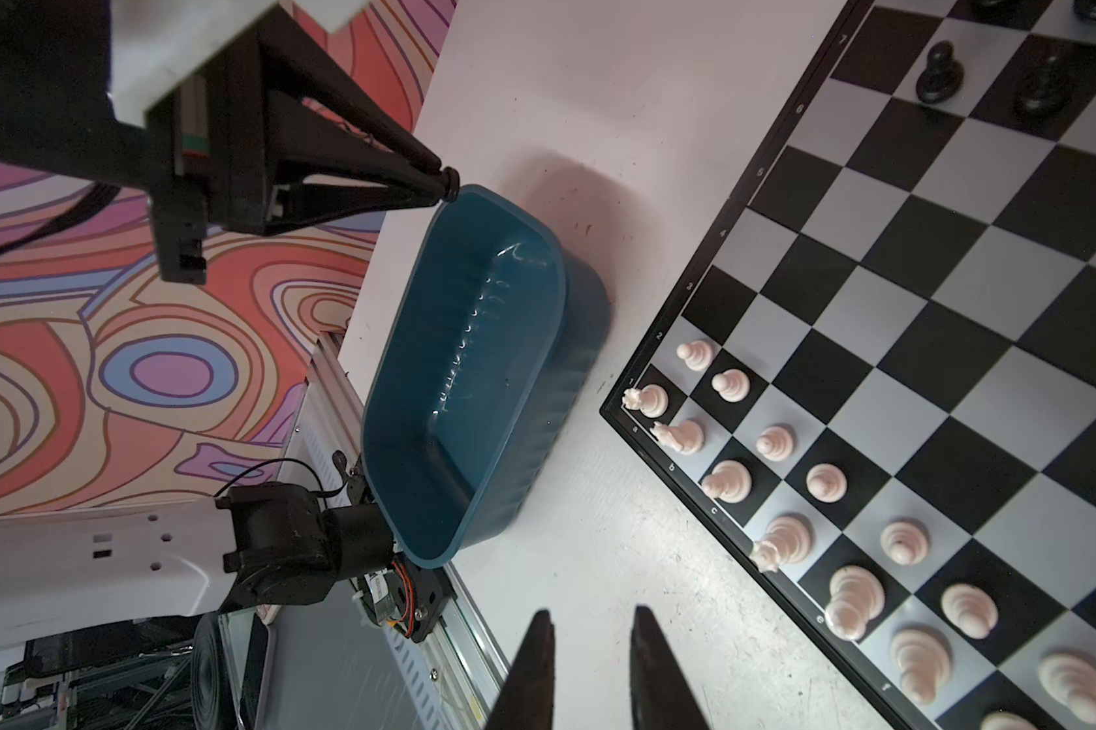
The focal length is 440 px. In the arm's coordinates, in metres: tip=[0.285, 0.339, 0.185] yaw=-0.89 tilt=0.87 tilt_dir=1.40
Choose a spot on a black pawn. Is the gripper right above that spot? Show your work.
Black pawn: pixel (938, 83)
Spot straight below the gripper: (753, 542)
Offset right in the picture: about 0.078 m
Offset up in the picture: about 0.177 m
Picture right, in the arm's axes = (cos(yaw), sin(yaw)) = (cos(-0.89), sin(-0.89)) = (0.629, -0.777)
Picture up, in the arm's axes = (-sin(yaw), cos(yaw)) = (0.777, 0.629)
Move = offset right * picture right + offset up * picture up = 0.078 * (0.629, -0.777) + 0.177 * (0.777, 0.629) = (0.187, 0.051) m
New position = tip + move = (0.285, 0.339) + (0.187, 0.051) = (0.472, 0.390) m
Length of the move = sqrt(0.187^2 + 0.051^2) = 0.194 m
Lined up (within 0.02 m)? 0.194 >= 0.02, so no
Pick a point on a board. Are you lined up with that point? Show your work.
Board: pixel (959, 278)
Spot straight below the gripper: (753, 542)
Offset right in the picture: about 0.078 m
Offset up in the picture: about 0.101 m
Picture right, in the arm's axes = (cos(yaw), sin(yaw)) = (cos(-0.89), sin(-0.89)) = (0.629, -0.777)
Picture up, in the arm's axes = (-sin(yaw), cos(yaw)) = (0.777, 0.629)
Move = offset right * picture right + offset up * picture up = 0.078 * (0.629, -0.777) + 0.101 * (0.777, 0.629) = (0.128, 0.003) m
New position = tip + move = (0.285, 0.339) + (0.128, 0.003) = (0.413, 0.342) m
Length of the move = sqrt(0.128^2 + 0.003^2) = 0.128 m
Lined up (within 0.02 m)? 0.128 >= 0.02, so no
